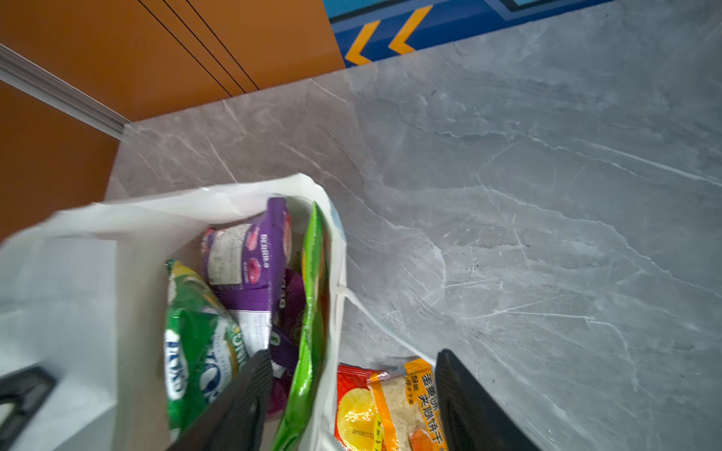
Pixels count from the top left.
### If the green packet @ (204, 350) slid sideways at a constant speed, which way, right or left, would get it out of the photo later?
right

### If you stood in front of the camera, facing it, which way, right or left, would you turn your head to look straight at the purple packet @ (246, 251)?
right

